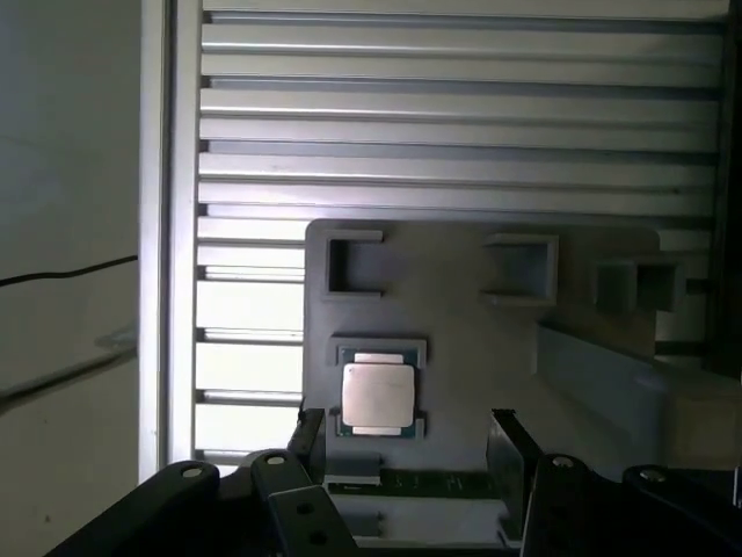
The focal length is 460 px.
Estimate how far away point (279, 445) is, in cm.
29.4
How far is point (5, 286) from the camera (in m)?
1.118
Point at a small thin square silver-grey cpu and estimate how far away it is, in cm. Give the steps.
Location: (377, 389)
Opposite edges: (342, 395), (414, 395)
Span in the image = 414 - 342 = 72 px
Actual span ~ 4.2 cm
Depth = focal length * actual span / span in the image = 460 * 4.2 / 72 = 26.8 cm
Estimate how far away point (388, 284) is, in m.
0.280
